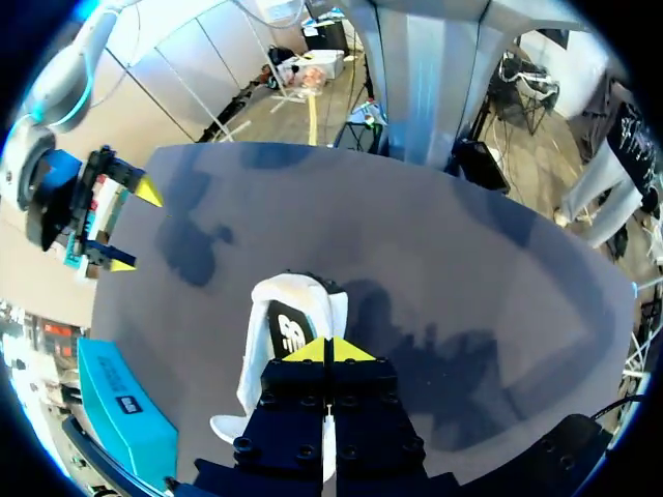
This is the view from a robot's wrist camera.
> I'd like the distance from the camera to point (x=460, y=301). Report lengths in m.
0.24 m
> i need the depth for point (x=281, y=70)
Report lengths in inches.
63 in
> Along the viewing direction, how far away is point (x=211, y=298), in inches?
13 in
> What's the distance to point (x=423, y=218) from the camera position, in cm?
28 cm
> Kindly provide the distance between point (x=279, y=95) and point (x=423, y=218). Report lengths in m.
2.20 m
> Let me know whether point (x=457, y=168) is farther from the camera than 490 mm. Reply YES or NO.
YES
